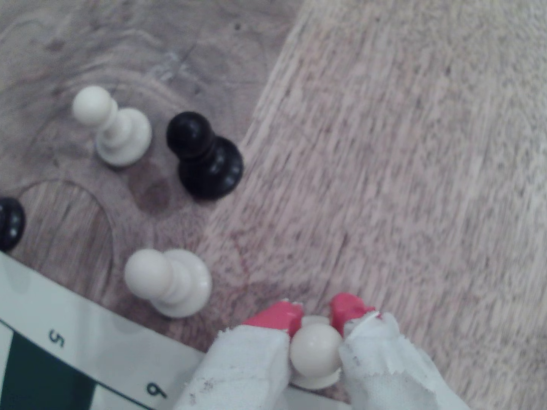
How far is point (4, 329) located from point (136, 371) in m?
0.055

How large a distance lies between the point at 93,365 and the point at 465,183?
12.4cm

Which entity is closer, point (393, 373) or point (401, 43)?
point (393, 373)

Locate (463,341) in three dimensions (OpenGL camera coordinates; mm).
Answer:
(52, -38, -116)

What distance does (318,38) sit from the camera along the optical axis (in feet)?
0.483

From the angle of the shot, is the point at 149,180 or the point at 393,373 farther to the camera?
the point at 149,180

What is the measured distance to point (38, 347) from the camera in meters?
0.128

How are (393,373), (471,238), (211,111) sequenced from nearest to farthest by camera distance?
(393,373)
(471,238)
(211,111)

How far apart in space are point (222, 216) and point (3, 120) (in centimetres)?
10.5

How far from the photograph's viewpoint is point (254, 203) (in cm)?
13.4

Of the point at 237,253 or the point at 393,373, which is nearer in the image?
the point at 393,373

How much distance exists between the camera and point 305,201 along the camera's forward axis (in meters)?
0.132

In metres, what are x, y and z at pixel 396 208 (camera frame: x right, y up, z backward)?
(0.034, -0.001, -0.129)

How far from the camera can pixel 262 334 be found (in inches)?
3.83

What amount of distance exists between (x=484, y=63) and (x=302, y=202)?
8.0cm

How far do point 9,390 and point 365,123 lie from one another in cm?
15.0

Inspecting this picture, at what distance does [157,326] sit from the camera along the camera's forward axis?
127mm

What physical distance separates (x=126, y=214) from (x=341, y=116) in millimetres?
72

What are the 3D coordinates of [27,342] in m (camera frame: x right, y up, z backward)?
(-0.082, -0.045, -0.129)

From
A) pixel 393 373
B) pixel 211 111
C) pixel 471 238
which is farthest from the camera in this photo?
pixel 211 111

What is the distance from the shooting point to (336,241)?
0.128 metres

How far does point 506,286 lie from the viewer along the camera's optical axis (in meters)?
0.118

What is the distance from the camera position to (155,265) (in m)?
0.104
